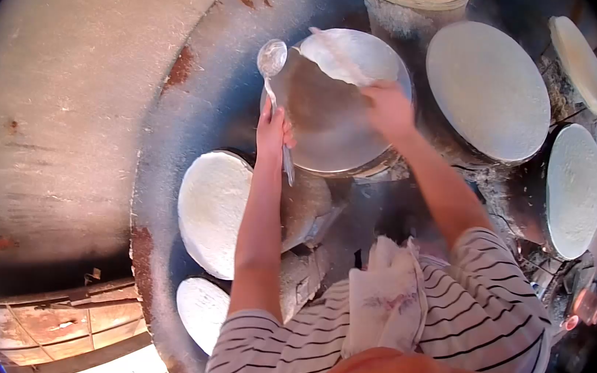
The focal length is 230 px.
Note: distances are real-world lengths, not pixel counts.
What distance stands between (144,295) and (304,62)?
3.240 ft

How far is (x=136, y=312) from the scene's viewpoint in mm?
1033

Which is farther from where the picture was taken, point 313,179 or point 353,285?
point 313,179

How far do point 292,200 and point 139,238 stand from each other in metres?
0.58

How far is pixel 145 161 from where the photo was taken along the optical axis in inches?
24.25

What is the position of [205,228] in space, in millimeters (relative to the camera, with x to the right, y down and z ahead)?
(-280, 127, 633)

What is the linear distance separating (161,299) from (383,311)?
3.030 feet

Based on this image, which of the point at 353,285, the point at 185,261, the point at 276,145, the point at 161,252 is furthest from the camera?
the point at 185,261

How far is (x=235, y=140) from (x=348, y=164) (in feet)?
2.13

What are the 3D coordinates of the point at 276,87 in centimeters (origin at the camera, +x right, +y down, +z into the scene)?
(-5.7, -25.8, 54.3)

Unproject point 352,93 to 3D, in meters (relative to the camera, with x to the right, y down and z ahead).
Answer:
(0.122, -0.205, 0.461)

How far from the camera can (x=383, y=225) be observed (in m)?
1.21

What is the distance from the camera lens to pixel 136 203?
62.4 cm

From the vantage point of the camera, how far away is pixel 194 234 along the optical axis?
66.1 cm

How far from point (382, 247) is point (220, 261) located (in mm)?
480

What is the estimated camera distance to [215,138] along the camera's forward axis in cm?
85.3

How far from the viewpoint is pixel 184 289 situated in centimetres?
68.2

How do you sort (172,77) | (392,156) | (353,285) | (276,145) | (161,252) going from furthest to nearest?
(161,252), (172,77), (392,156), (276,145), (353,285)

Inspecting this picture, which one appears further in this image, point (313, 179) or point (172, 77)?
point (313, 179)

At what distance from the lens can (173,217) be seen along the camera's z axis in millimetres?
798

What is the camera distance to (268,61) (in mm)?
477

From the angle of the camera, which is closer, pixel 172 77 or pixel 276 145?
pixel 276 145

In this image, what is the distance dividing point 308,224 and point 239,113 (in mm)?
536
